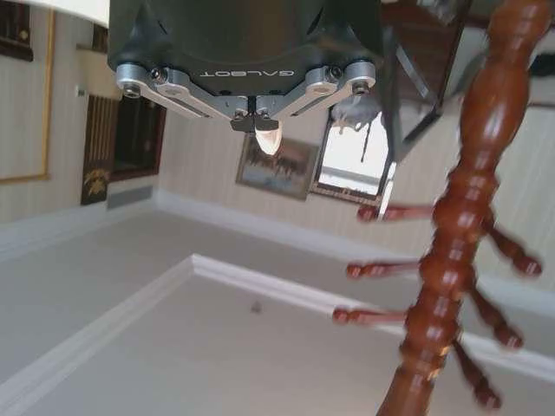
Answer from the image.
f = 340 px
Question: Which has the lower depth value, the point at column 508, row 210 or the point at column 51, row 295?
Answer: The point at column 51, row 295

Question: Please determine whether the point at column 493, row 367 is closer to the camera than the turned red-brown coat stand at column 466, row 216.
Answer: No

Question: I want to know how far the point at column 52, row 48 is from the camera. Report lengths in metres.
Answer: About 2.3 metres

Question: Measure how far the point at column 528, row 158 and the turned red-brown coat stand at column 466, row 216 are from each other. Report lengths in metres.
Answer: About 3.4 metres

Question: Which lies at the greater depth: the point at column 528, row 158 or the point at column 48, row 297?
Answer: The point at column 528, row 158

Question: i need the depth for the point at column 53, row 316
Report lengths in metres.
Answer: About 1.9 metres

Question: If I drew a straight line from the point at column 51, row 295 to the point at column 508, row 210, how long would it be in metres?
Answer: About 3.8 metres

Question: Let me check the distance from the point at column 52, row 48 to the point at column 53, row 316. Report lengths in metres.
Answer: About 1.8 metres

